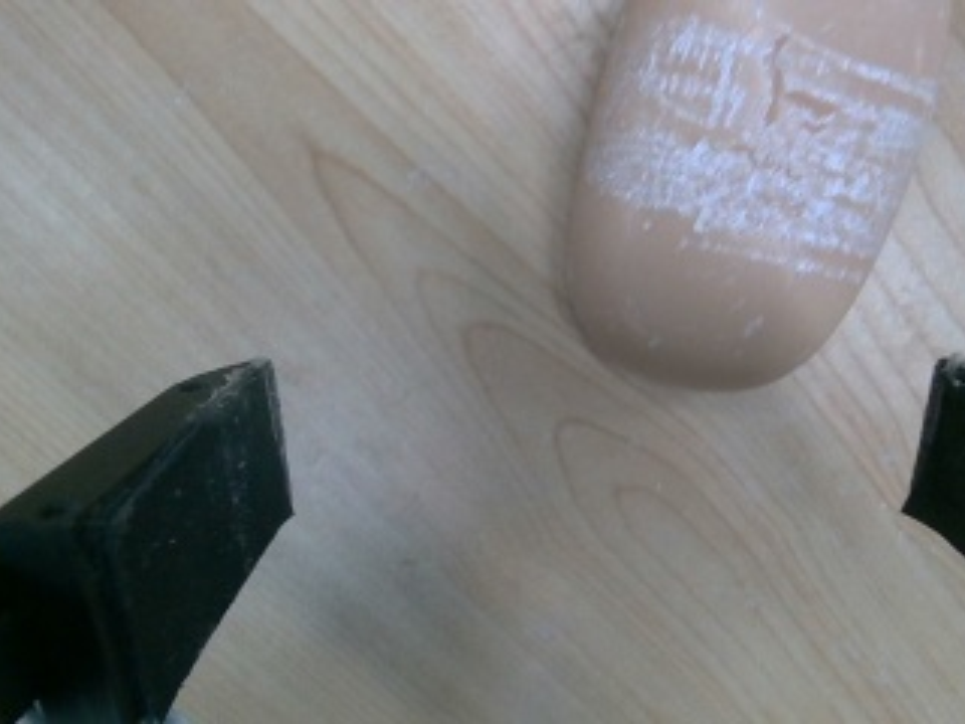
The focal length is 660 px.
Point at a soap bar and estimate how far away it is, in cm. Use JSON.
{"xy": [755, 182], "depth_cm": 10.5}
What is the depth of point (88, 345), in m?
0.141
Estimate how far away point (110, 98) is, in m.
0.128
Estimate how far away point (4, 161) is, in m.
0.131
